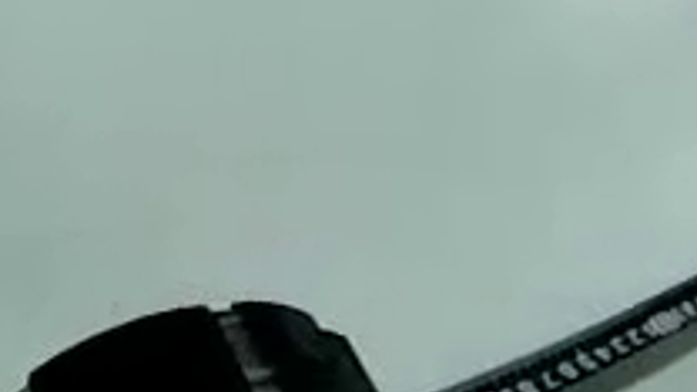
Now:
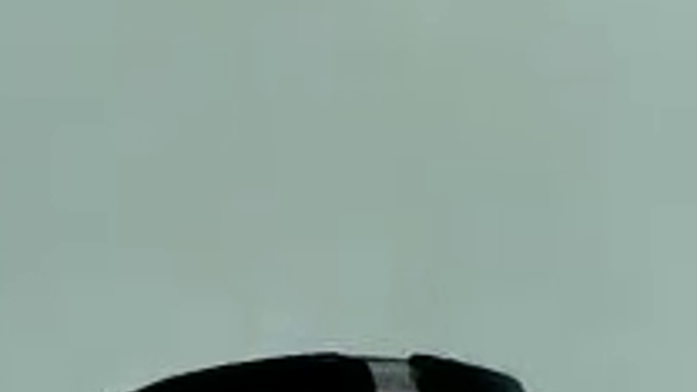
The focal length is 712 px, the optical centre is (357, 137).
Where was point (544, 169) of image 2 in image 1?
[280, 182]
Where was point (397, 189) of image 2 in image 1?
[160, 215]
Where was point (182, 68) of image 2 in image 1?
out of view
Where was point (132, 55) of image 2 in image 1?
out of view
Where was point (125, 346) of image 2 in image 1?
out of view
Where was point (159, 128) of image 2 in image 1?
out of view
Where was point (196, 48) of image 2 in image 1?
out of view
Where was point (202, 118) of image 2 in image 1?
out of view
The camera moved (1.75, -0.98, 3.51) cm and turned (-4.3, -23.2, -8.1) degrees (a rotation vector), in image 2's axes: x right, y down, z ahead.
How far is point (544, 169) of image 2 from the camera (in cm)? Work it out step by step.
Match in image 1: (280, 182)
Lens distortion: small
With the camera's turn undone = (280, 182) rotated by (4.3, 23.2, 8.1) degrees = (572, 138)
Disparity in y = 138 − 169 = -31 px
Pixels from centre = 138 − 137 = 1 px
Depth = (focal length × move down − pixels from centre × move ahead) ÷ disparity = (712 × (-0.98) − 1 × 3.51) ÷ (-31) = (-697.76 − 3.51) ÷ (-31) = -701.27 ÷ (-31) = 22.6 cm
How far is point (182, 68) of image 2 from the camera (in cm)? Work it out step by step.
Match in image 1: out of view, so can't triangulate
Estimated depth ≈ 23.1 cm
